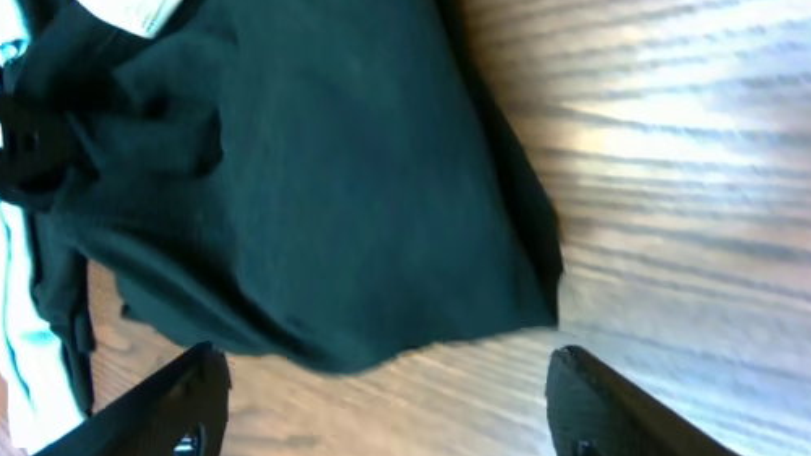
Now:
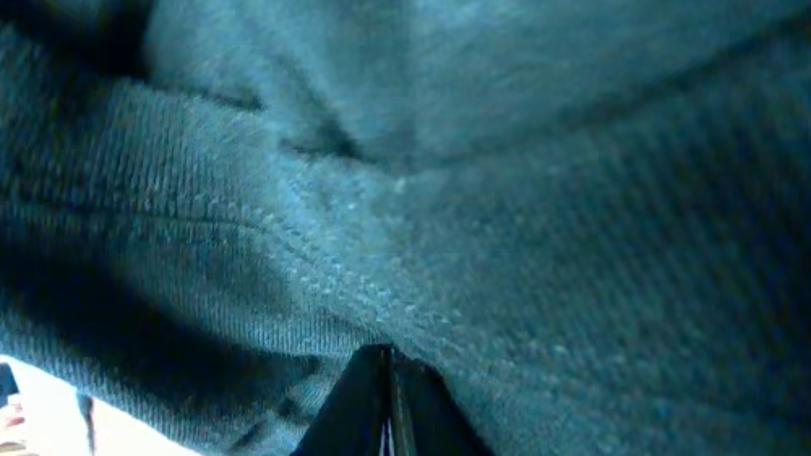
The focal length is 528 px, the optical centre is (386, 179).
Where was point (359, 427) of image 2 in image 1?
on the gripper
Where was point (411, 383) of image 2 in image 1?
on the gripper
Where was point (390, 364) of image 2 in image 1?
on the gripper
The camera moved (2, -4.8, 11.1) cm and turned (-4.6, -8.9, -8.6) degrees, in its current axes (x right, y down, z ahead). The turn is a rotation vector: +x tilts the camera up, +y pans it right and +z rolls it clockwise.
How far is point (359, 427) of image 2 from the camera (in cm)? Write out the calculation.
Same point in image 1: it moves with the camera, so can't triangulate
Depth by eye ~ 6.4 cm
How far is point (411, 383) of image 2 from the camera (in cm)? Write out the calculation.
Same point in image 1: it moves with the camera, so can't triangulate
Depth by eye ~ 7.5 cm
